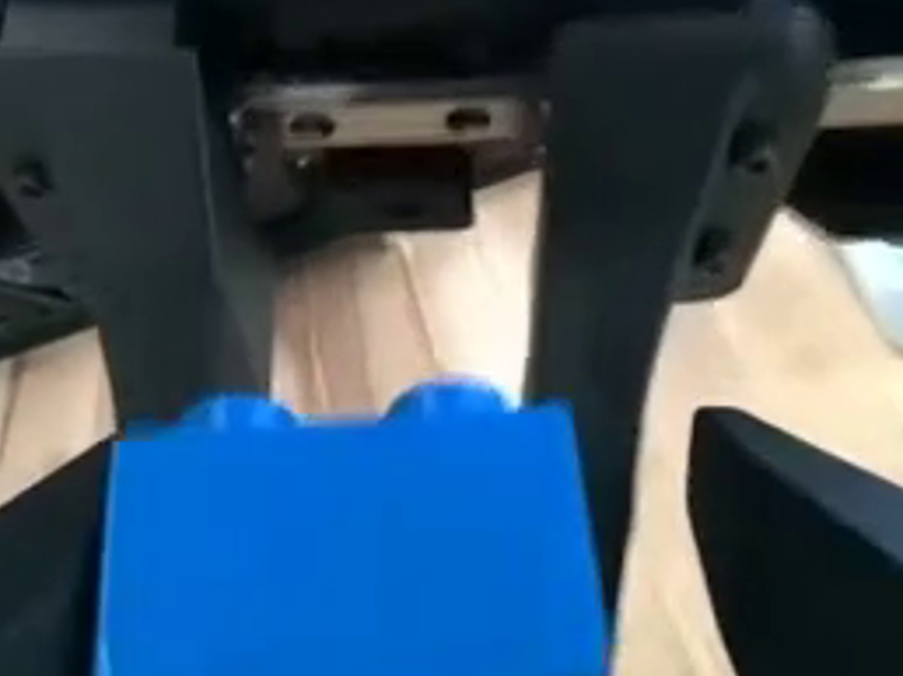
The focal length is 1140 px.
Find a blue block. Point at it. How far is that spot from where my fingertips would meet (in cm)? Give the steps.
Where the fingertips would meet: pixel (454, 455), depth ≈ 10.9 cm
Blue block: pixel (348, 614), depth ≈ 7.6 cm
Ahead = object depth - fingertip depth = 7.6 - 10.9 = -3.3 cm
Right of the fingertips ≈ -1.0 cm
Down from the fingertips ≈ 0.5 cm
Distance = √(ahead² + right² + down²) = √((-3.3)² + (-1.0)² + 0.5²) = 3.5 cm
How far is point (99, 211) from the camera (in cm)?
13.6
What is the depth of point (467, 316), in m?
0.545
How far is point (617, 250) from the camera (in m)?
0.128
